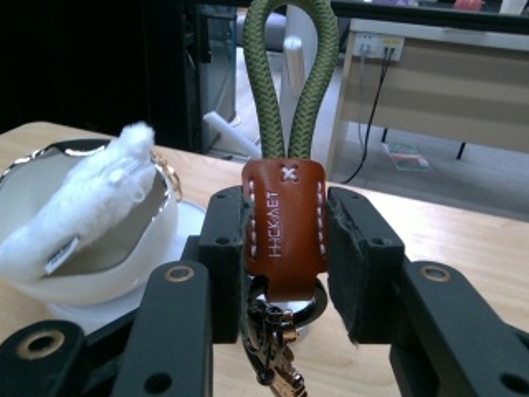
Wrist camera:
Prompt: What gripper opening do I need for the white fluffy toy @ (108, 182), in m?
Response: It measures about 0.035m.

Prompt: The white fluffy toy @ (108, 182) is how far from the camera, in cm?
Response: Roughly 21.6cm from the viewpoint.

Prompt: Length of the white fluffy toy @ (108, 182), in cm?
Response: Estimated 11.7cm.

